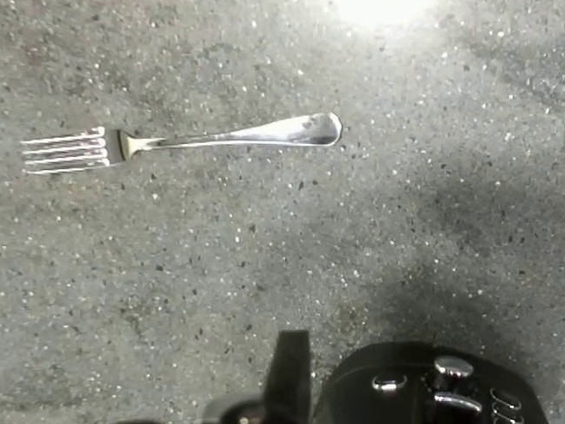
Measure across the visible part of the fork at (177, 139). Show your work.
Physical span ~ 20.9 cm
Edge pixels: (22, 155), (340, 123)
Span in the image = sqrt((340 - 22)**2 + (155 - 123)**2) = 320 px
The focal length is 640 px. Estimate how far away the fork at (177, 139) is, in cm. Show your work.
Depth = focal length * physical span / span in the image = 640 * 20.9 / 320 = 41.8 cm
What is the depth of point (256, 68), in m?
0.383
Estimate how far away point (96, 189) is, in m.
0.417
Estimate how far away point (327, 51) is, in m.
0.375
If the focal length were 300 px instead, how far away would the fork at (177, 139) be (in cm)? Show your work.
Depth = focal length * physical span / span in the image = 300 * 20.9 / 320 = 19.6 cm
